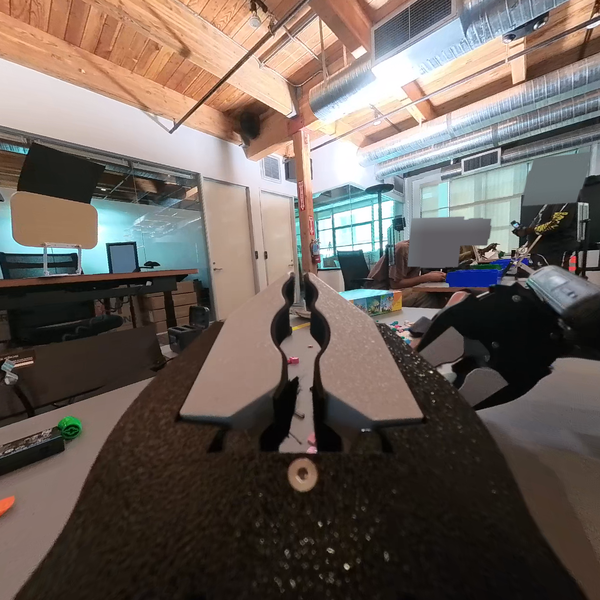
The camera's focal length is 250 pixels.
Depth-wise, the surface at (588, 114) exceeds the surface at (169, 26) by 4.1 ft.
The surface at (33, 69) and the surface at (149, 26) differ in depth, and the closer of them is the surface at (149, 26).
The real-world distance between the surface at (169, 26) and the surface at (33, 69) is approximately 5.2 ft.
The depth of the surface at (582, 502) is 0.5 ft.
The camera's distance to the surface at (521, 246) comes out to 11.0 ft.
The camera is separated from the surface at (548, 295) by 0.6 ft.
